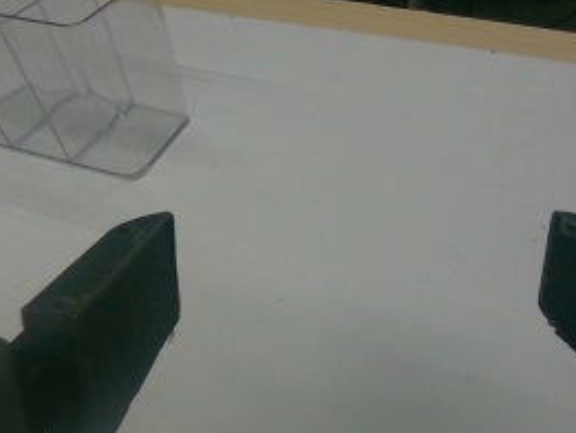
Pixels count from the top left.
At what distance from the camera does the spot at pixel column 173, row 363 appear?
187 mm
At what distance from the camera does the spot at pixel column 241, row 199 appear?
243 mm
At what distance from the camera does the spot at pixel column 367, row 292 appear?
202 mm
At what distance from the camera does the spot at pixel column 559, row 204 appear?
227 mm
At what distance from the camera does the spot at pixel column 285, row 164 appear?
258 mm
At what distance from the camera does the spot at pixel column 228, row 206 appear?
240 mm
